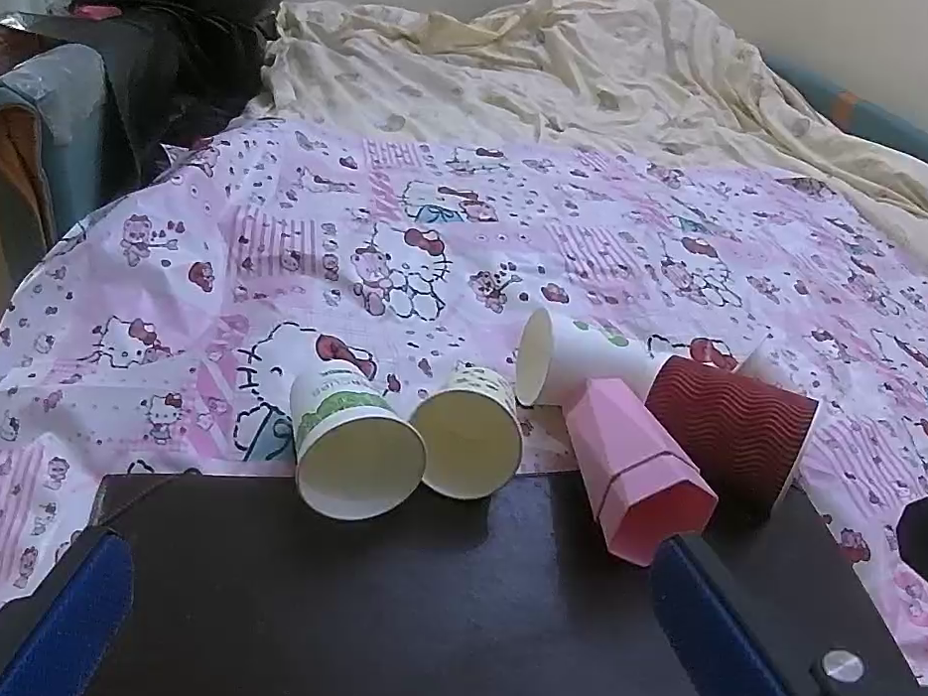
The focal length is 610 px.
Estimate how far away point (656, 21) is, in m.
1.314
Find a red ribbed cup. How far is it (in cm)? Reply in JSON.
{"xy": [740, 427], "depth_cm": 34.8}
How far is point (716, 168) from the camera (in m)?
0.937
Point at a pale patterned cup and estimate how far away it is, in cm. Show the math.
Position in the image: (360, 459)
Edge pixels: (296, 447), (418, 433)
Span in pixels = √((418 − 296)² + (447 − 433)²) = 123 px
True span ≈ 6.5 cm
Distance = focal length × true span / span in pixels = 610 × 6.5 / 123 = 32.2 cm
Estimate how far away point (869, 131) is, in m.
0.911
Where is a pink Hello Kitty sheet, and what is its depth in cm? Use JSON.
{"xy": [288, 248], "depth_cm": 54.9}
